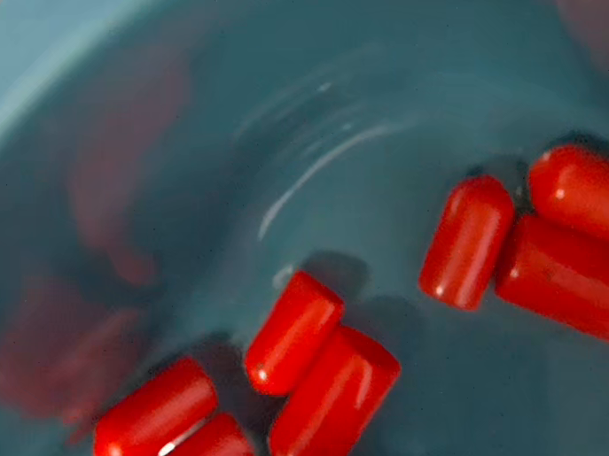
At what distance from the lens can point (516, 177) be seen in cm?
8.9

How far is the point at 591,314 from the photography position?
3.27 inches

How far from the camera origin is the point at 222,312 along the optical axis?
0.097 m

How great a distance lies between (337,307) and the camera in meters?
0.090

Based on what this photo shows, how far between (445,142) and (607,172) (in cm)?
2.2

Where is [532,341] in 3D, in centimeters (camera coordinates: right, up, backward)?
(3.5, -1.6, -9.2)

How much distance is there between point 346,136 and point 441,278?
2.4 centimetres

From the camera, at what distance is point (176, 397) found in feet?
0.315

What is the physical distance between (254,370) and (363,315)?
19 millimetres

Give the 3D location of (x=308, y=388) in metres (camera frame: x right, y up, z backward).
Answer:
(0.001, -0.022, -0.091)

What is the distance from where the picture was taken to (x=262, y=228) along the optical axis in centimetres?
9.5

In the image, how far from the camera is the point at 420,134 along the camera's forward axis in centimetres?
9.0

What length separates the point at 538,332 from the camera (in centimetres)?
9.2

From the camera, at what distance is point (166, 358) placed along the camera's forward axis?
10.0cm

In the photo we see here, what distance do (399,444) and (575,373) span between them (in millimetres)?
29

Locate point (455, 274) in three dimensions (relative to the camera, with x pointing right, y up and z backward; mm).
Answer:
(21, -6, -85)
